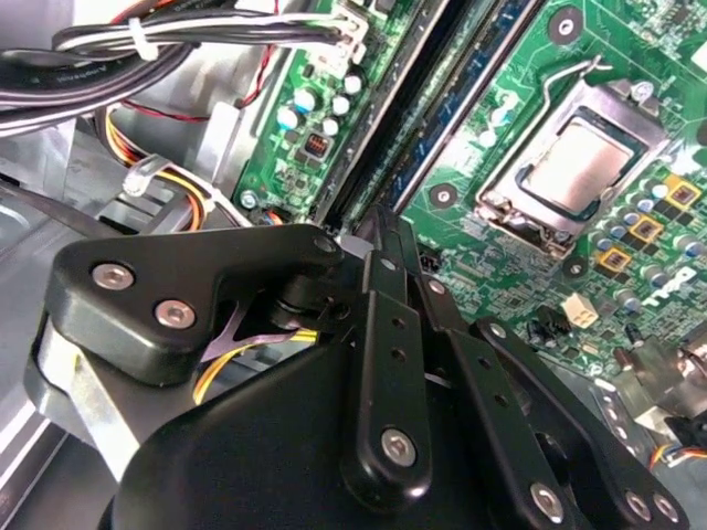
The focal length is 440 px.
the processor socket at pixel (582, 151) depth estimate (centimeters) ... 17
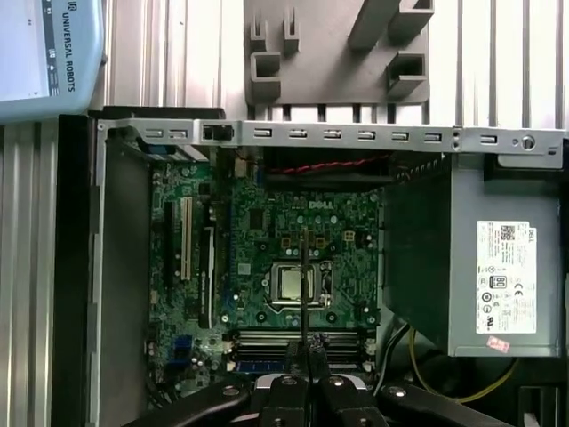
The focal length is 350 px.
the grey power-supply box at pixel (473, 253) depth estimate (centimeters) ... 24
